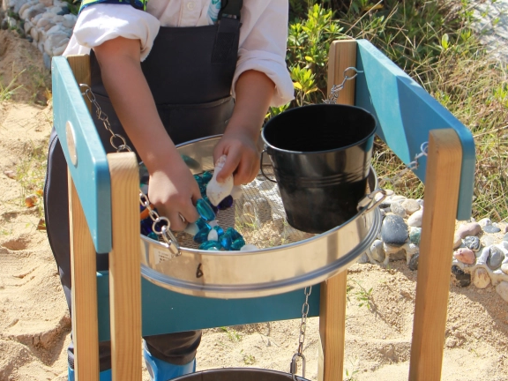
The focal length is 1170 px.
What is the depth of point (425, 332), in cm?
135.5
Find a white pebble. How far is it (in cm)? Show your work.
Pixel: (219, 187)
Edges: (216, 205), (223, 155)
Span in the image = sqrt((223 - 216)**2 + (205 - 155)**2) = 50 px
True span ~ 6.0 cm
Distance = focal length * true span / span in the image = 1170 * 6.0 / 50 = 140.4 cm
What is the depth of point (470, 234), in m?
2.268
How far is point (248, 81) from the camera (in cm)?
150.7
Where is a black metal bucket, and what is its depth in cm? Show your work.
Pixel: (320, 162)
Edges: (316, 232), (325, 103)
Span in the image = sqrt((325 - 316)**2 + (232 - 103)**2) = 129 px
True span ~ 14.9 cm
Distance = focal length * true span / span in the image = 1170 * 14.9 / 129 = 135.1 cm
